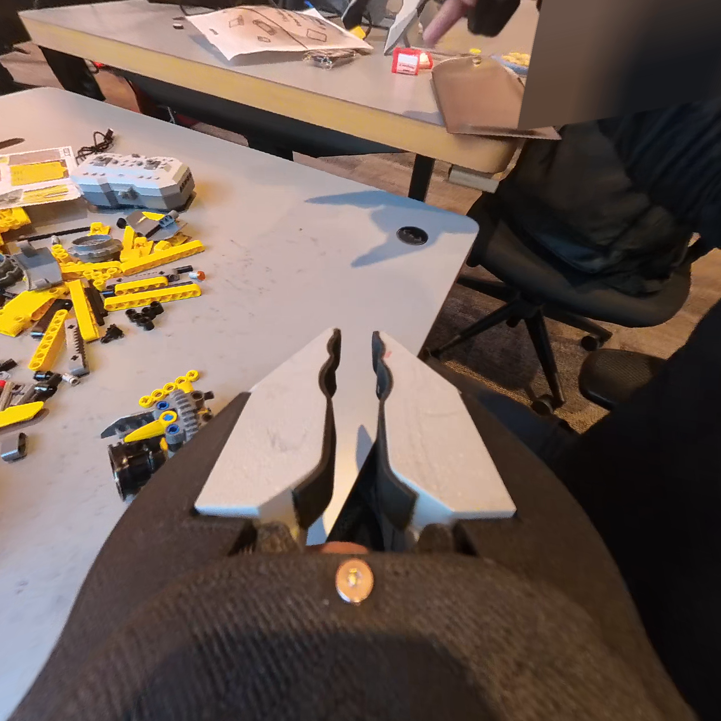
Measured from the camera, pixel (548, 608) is 5 centimeters away.
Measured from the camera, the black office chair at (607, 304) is 70 centimeters away.
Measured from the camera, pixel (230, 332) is 25 centimeters away.
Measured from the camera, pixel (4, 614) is 14 centimeters away.
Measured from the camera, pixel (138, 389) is 21 centimeters away.
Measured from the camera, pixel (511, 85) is 38 centimeters away.
